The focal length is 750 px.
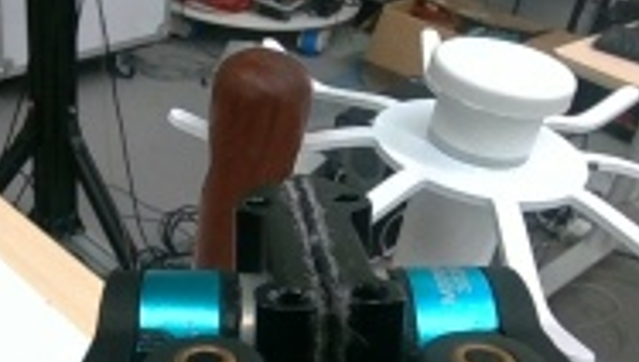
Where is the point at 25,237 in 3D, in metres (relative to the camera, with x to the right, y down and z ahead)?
(-0.312, 0.060, 0.754)

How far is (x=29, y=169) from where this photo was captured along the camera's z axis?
1728mm

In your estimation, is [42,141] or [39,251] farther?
[42,141]

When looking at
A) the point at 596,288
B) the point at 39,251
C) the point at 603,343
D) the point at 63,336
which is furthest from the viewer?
the point at 596,288

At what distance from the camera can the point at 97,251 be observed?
5.757ft

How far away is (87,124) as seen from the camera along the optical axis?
2.263m

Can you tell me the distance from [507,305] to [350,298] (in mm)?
19

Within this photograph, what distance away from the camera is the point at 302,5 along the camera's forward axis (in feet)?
9.807

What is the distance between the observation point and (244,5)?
289.6 centimetres

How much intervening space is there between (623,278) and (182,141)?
50.52 inches

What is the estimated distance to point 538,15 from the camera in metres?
3.075

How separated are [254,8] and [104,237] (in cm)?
137.7

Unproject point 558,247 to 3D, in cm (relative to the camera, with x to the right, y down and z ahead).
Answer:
(63.1, 18.1, 208.6)

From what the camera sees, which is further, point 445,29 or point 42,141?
point 445,29

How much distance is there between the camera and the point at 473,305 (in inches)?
3.43

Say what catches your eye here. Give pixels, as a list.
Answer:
- ladle handle (254, 148)

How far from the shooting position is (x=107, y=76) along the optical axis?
8.416ft

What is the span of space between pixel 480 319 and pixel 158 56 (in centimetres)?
280.7
